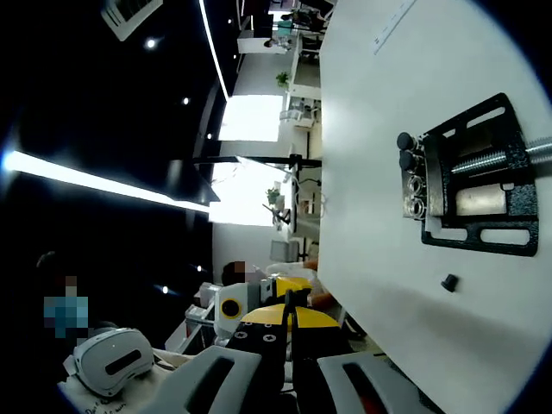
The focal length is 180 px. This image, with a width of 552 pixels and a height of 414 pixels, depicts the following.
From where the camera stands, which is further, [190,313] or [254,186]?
[254,186]

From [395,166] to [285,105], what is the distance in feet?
15.703

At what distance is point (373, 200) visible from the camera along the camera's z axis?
12.04 inches

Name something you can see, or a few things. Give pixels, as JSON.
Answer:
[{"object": "vise", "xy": [483, 185]}]

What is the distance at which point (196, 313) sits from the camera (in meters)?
2.019

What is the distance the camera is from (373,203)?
0.305 m

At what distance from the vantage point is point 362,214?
35.0cm

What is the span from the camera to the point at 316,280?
929 millimetres

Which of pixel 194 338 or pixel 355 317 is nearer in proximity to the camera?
pixel 355 317

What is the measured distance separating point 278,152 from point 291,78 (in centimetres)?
184.0

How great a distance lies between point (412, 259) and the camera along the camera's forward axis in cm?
19.1

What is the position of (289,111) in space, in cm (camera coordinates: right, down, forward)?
(9.0, -243.4, 368.4)

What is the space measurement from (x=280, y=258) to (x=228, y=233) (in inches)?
56.86

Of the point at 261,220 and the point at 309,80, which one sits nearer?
the point at 309,80

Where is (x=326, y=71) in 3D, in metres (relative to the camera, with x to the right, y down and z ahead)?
(0.181, -0.649, 0.600)

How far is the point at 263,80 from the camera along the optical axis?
3913mm

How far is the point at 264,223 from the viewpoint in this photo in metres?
4.309

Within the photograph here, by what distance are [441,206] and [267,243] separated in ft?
14.155
